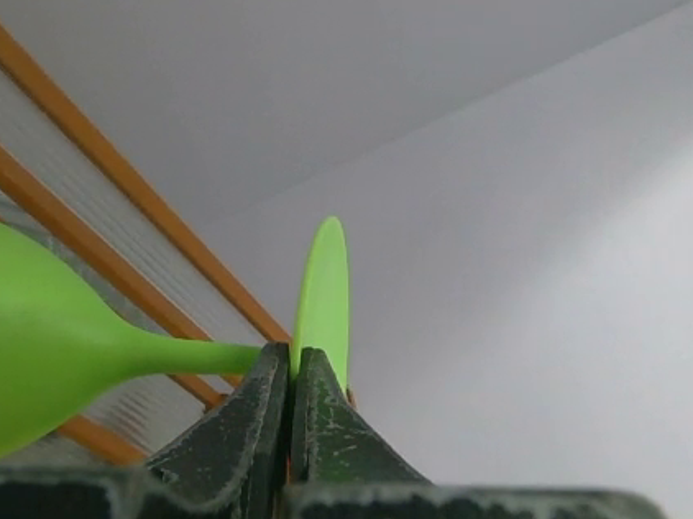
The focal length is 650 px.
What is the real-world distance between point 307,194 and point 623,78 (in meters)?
0.461

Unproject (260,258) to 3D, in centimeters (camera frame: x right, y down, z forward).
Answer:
(-13.1, -0.1, 97.2)

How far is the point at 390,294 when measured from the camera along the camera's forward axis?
0.914m

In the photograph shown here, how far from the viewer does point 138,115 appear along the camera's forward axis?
693mm

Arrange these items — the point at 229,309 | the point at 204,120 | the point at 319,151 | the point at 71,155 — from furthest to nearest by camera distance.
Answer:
the point at 319,151
the point at 204,120
the point at 229,309
the point at 71,155

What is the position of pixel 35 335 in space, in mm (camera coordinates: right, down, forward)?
(-73, 18, 147)

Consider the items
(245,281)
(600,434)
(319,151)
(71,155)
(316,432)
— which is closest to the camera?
(316,432)

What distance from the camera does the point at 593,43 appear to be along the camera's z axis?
0.889 m

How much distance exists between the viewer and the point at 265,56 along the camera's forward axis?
0.678 metres

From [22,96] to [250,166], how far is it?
20.63 inches

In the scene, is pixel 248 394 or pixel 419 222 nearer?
pixel 248 394

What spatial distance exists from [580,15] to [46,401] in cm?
82.6

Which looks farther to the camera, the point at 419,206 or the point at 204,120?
the point at 419,206

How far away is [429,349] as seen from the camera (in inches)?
34.97

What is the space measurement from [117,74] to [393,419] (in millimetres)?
558

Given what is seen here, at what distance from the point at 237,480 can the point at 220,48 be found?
625 mm

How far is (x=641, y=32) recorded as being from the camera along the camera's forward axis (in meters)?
0.872

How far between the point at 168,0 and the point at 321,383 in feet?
1.734

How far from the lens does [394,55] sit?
757 mm

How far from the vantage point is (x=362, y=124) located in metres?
0.875

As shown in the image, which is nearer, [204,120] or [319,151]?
[204,120]

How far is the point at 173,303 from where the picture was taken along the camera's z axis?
42.5cm

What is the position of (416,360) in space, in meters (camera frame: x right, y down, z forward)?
(0.096, 0.140, 0.890)
